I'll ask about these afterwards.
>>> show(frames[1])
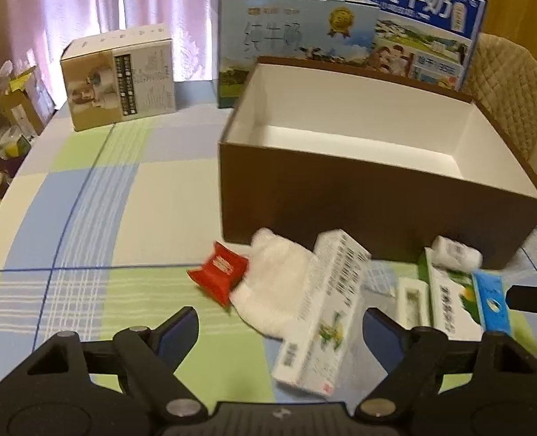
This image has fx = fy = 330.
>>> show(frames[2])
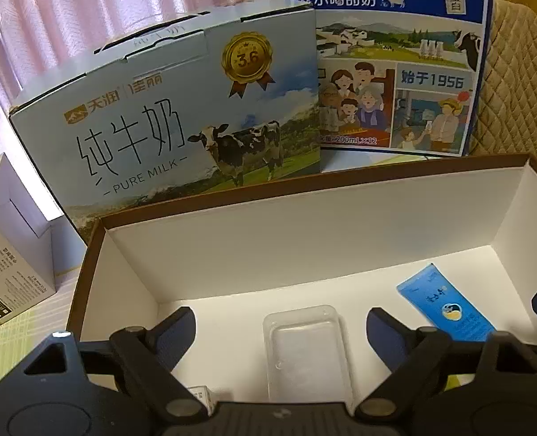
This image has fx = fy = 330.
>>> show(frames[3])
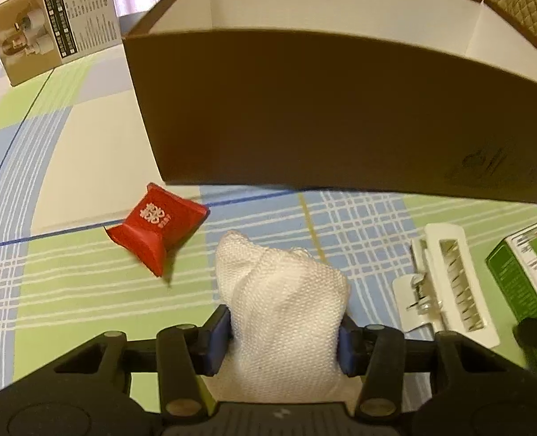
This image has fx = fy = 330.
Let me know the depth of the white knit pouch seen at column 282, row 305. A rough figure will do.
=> Roughly 120 millimetres
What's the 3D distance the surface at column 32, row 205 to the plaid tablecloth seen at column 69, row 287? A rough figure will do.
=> Roughly 95 millimetres
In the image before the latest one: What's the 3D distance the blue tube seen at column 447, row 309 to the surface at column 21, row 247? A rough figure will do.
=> Roughly 407 millimetres
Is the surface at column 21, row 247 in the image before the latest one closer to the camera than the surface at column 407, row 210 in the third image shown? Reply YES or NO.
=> NO
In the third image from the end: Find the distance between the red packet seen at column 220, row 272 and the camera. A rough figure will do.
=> Roughly 286 millimetres
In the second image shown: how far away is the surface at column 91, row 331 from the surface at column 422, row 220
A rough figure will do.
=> Roughly 249 millimetres
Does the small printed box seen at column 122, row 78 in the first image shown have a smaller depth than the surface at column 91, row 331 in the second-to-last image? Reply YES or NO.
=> NO
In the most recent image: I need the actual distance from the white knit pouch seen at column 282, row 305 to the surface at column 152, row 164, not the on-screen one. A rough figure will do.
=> Roughly 180 millimetres
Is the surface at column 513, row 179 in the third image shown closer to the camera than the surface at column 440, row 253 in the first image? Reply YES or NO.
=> YES
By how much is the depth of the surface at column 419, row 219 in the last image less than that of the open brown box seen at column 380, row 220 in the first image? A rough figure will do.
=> 68 millimetres
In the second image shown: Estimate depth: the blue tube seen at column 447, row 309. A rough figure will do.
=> Roughly 238 millimetres
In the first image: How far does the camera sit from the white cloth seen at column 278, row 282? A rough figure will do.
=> Roughly 264 millimetres
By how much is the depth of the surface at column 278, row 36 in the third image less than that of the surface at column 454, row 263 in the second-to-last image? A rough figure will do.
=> 132 millimetres
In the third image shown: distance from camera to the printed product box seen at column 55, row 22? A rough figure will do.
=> Roughly 311 millimetres
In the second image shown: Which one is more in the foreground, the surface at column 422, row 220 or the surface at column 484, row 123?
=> The surface at column 422, row 220
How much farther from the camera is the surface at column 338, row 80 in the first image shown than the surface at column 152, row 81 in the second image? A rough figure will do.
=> 203 millimetres
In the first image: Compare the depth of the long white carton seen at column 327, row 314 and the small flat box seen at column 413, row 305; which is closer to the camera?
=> The long white carton
